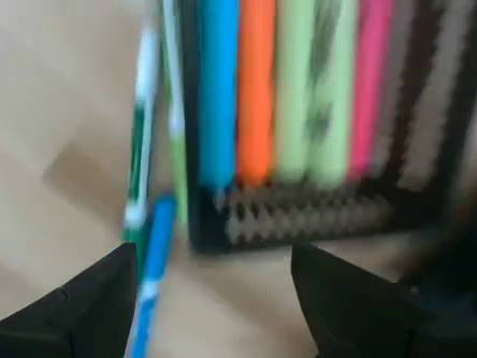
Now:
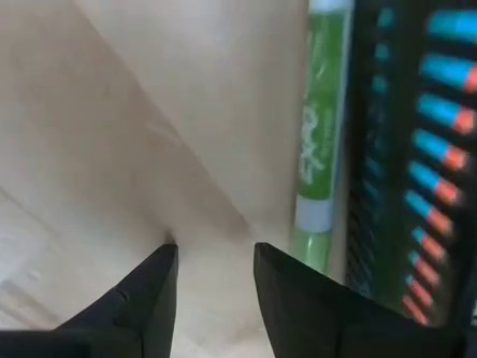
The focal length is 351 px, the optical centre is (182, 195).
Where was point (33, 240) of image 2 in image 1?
[78, 114]
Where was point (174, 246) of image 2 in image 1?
on the gripper
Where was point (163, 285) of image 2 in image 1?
on the gripper
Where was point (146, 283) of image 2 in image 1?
on the gripper
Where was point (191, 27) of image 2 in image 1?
out of view
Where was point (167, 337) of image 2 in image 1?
on the gripper
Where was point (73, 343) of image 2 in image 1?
on the gripper
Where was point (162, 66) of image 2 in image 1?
out of view
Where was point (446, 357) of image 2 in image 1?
on the gripper
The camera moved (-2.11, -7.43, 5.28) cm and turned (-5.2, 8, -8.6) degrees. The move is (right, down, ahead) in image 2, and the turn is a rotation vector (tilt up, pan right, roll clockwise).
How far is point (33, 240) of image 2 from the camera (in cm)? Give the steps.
In image 1: (78, 114)
Lens distortion: small
Corrected for the turn = (78, 114) rotated by (5.2, -8, 8.6) degrees = (36, 55)
Disparity in y = 55 - 240 = -185 px
Pixels from centre = 55 - 195 = -140 px
Depth = (focal length * move down - pixels from centre * move ahead) / disparity = (351 * (-7.43) - (-140) * 5.28) / (-185) = (-2607.93 - (-739.2)) / (-185) = -1868.73 / (-185) = 10.1 cm
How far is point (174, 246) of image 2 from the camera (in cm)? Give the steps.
In image 1: it moves with the camera, so can't triangulate
Depth by eye: about 10.3 cm
